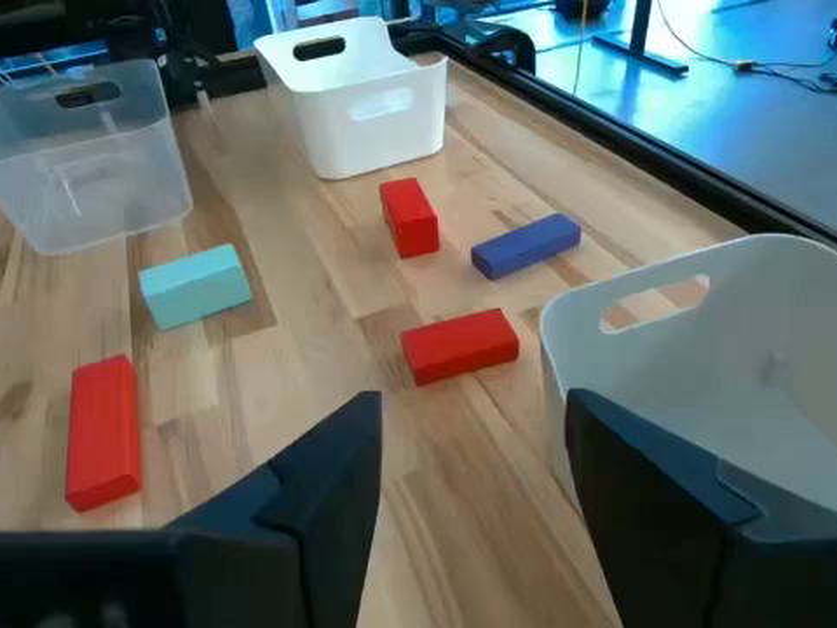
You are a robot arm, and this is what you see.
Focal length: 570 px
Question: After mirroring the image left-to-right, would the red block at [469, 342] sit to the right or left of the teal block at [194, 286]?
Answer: left

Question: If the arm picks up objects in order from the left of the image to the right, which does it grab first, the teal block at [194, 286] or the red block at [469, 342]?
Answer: the teal block

